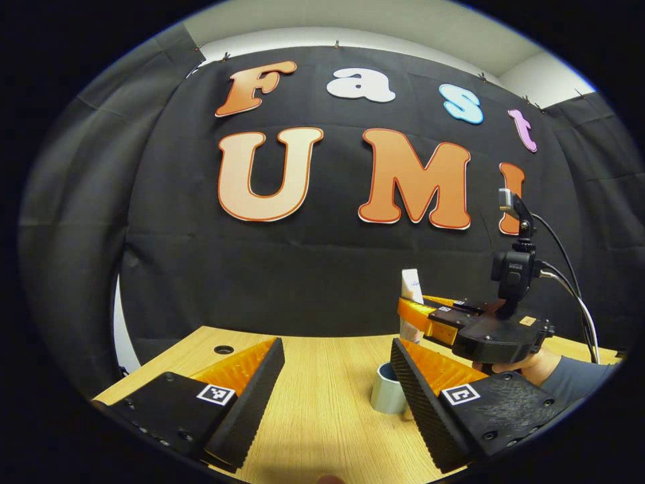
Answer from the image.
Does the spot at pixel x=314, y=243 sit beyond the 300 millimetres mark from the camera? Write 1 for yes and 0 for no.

1

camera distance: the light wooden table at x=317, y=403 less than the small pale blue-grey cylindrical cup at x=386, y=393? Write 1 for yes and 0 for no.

0

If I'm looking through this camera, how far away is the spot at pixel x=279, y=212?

From where the picture was taken, the spot at pixel x=279, y=212 is about 58.1 centimetres away.

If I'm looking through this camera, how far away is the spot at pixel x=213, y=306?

The distance from the camera to the spot at pixel x=213, y=306 is 61.1 centimetres.

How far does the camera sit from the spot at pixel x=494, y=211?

The spot at pixel x=494, y=211 has a depth from the camera of 58.4 centimetres.

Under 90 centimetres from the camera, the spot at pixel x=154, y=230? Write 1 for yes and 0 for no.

1

